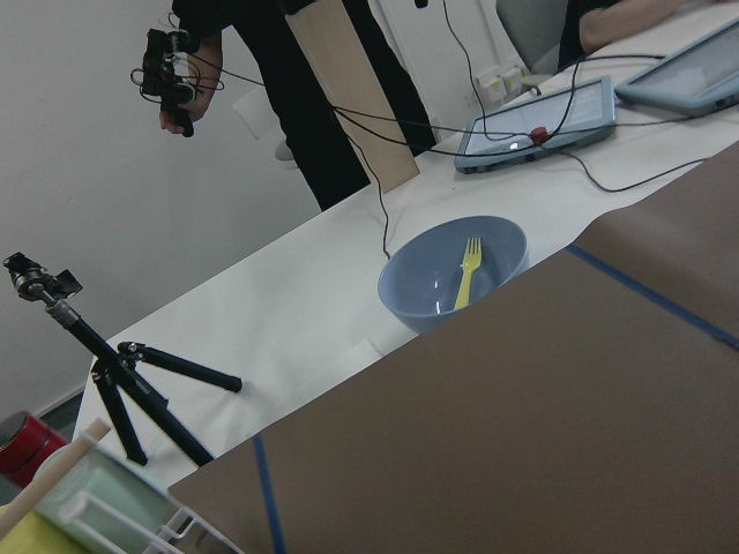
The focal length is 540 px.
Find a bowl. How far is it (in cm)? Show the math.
Pixel: (419, 282)
Edges: (385, 305), (518, 225)
Size in the image = sqrt((518 - 385)**2 + (305 - 225)**2) = 155 px
Physical size ~ 19.1 cm
Depth = focal length * physical size / size in the image = 540 * 19.1 / 155 = 66.5 cm
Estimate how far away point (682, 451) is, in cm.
36.5
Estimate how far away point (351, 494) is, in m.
0.458
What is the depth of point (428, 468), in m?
0.445
